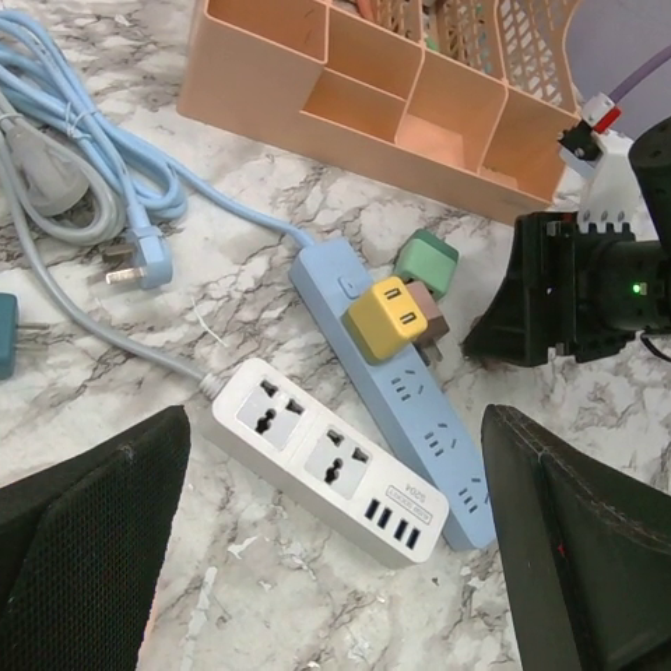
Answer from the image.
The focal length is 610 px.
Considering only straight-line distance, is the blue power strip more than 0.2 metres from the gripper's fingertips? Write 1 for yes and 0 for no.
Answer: 1
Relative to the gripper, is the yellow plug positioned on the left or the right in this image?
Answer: right
